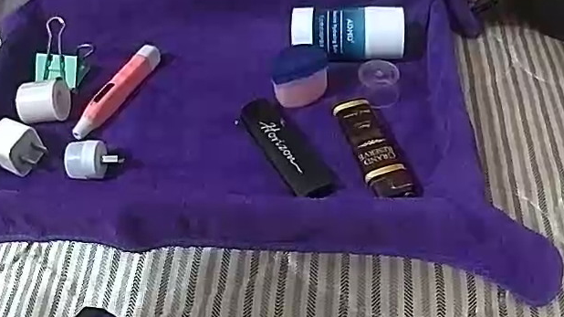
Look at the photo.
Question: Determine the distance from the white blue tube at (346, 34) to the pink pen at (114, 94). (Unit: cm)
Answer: Roughly 15.9 centimetres in a straight line.

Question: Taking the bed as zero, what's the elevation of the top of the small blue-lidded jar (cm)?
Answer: It reaches 4.0 centimetres.

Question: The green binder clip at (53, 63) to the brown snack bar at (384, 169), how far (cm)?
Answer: About 25.7 centimetres, straight-line.

